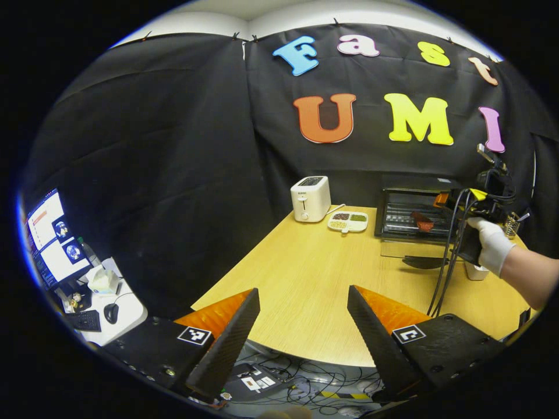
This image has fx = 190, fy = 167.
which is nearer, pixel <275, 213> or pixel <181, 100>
pixel <181, 100>
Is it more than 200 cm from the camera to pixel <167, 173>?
No
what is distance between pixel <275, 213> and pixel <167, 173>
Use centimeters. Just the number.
66.0
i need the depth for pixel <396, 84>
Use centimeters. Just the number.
55.5
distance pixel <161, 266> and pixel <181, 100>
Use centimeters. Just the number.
82.0
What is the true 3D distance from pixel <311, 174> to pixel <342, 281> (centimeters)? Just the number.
66.8
